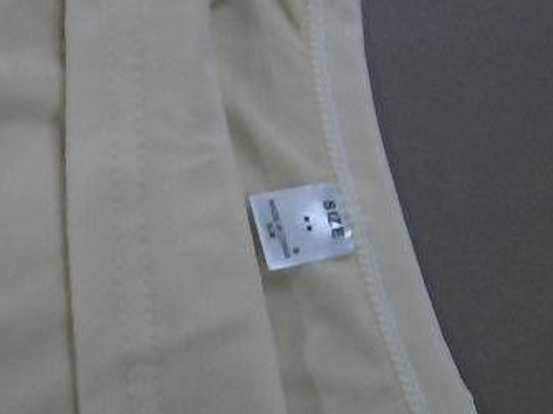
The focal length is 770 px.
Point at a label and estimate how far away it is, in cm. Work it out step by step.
Pixel: (303, 224)
Edges: (259, 233), (346, 215)
Size in pixels = sqrt((346 - 259)**2 + (233 - 215)**2) = 89 px
Real size ~ 2.4 cm
Distance = focal length * real size / size in pixels = 770 * 2.4 / 89 = 20.8 cm
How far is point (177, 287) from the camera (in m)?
0.19
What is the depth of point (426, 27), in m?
0.22
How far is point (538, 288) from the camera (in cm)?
20.9
